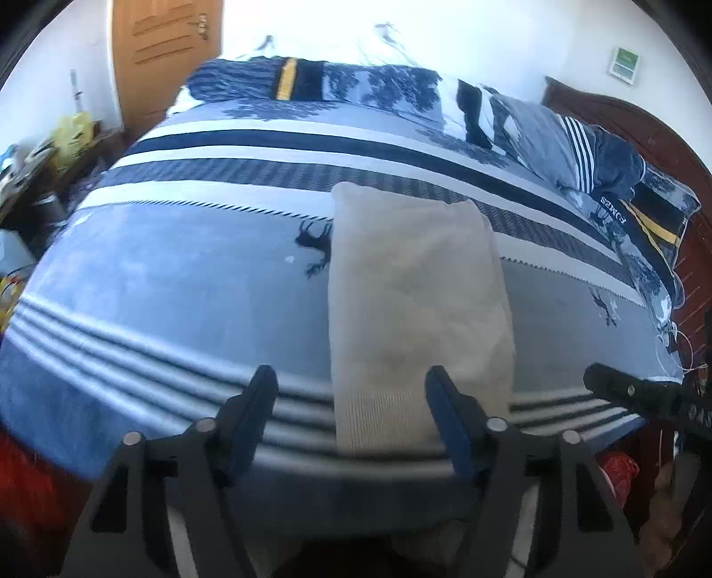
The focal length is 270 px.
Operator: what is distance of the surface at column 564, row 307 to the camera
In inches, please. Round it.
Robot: Somewhere near 15 in.
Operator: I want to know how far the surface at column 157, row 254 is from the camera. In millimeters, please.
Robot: I'd say 313 mm.
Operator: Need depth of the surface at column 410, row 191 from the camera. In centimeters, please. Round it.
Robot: That's 47 cm.
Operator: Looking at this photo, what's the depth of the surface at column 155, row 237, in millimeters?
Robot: Approximately 329 mm.
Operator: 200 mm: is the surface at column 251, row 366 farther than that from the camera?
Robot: yes
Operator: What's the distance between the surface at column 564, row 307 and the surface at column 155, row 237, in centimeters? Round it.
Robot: About 68 cm.
